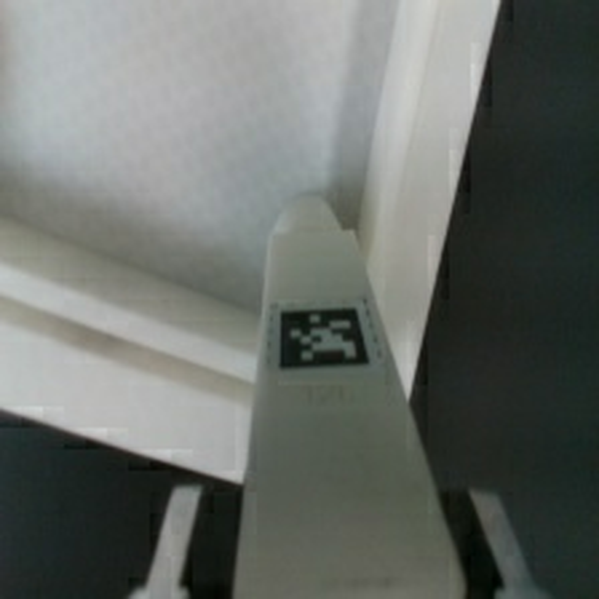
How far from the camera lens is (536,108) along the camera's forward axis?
0.600ft

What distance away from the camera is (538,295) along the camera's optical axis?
0.200 m

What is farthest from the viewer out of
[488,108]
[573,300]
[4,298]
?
[573,300]

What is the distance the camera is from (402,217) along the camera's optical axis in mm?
159

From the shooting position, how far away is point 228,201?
0.181 metres

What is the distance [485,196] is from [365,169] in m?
0.055

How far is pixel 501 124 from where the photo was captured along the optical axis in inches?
7.20

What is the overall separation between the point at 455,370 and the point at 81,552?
19.0 centimetres

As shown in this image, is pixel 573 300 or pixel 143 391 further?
pixel 573 300

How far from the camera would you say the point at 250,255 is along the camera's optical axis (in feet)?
0.610

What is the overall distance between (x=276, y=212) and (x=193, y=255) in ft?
0.124

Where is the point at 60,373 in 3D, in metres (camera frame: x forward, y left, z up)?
(0.157, 0.090, -0.016)

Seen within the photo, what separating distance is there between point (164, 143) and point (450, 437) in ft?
0.509

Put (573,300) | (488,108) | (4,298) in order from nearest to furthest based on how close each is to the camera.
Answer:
(4,298) → (488,108) → (573,300)

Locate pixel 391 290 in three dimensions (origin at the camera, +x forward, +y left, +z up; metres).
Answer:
(0.164, -0.034, 0.001)

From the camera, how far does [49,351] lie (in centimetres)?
15.5

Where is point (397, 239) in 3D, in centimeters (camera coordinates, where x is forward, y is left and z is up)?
(16.0, -3.5, 1.2)

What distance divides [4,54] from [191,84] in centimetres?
7.1

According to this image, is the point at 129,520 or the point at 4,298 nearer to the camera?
the point at 4,298

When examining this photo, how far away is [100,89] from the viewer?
0.168 metres

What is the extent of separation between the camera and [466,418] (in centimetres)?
21.0

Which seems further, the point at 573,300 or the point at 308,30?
the point at 573,300

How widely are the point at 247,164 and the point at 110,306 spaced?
6.2 cm
